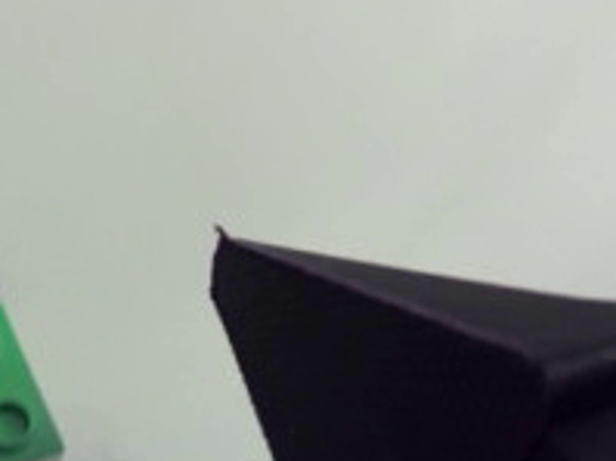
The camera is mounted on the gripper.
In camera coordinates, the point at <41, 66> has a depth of 217 millimeters.
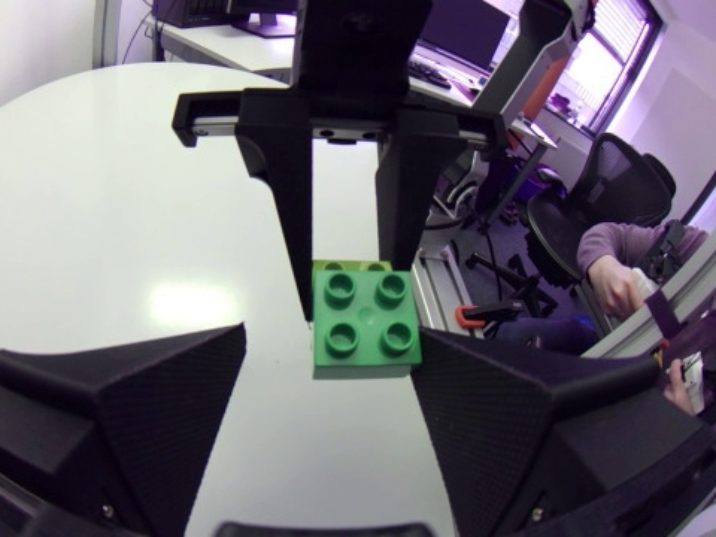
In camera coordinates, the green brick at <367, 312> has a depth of 102 millimeters.
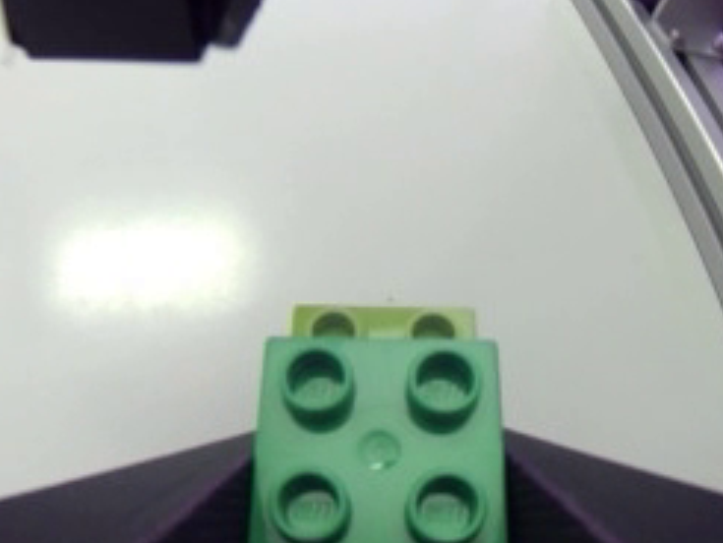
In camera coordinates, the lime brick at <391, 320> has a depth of 110 millimeters.
